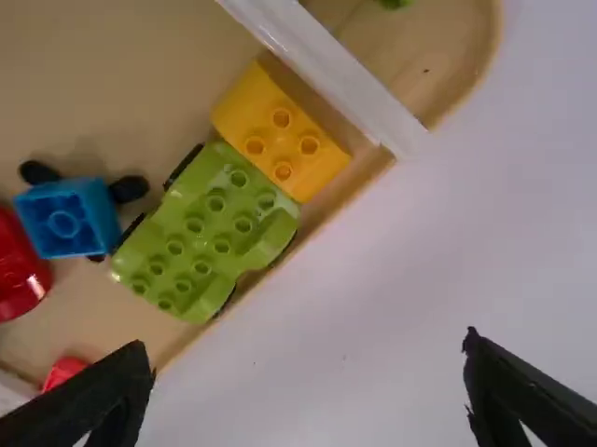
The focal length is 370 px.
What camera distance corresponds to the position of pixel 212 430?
0.28 metres

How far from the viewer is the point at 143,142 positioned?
0.587 ft

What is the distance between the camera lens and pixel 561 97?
0.572 feet

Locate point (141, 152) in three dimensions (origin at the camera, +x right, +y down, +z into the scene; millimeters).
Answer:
(-82, -37, 181)

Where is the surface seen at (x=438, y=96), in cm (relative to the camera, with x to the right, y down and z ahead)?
(6.2, -6.1, 16.9)

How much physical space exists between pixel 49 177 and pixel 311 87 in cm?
13.6

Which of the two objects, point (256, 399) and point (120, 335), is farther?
point (256, 399)

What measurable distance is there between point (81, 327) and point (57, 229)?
93 millimetres

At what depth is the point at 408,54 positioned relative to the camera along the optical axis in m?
0.16

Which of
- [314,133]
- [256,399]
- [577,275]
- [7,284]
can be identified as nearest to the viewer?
[314,133]

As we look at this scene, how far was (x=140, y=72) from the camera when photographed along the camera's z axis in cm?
16.5

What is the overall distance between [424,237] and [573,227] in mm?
84

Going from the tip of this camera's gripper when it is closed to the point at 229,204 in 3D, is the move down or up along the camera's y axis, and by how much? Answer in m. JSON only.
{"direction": "up", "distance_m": 0.045}

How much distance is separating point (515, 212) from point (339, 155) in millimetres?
109

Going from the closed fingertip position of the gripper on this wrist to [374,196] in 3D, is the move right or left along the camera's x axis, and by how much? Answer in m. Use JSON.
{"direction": "right", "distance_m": 0.036}

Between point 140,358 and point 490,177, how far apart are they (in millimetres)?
182

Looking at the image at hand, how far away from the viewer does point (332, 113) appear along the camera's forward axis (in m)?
0.17

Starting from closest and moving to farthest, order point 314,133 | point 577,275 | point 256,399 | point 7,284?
point 314,133
point 7,284
point 577,275
point 256,399

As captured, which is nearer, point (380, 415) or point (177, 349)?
point (177, 349)

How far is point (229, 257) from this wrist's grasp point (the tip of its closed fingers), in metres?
0.10

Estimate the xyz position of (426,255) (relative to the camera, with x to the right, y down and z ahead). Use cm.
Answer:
(7.0, 1.7, 21.2)

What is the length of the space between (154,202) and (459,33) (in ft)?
0.55

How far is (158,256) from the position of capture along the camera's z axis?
17.9 cm

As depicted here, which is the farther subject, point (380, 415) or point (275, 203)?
point (380, 415)

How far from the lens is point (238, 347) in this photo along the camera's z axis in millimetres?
243

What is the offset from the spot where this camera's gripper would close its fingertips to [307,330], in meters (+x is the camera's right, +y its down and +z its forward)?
(0.000, 0.033, 0.142)

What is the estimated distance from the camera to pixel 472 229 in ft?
0.67
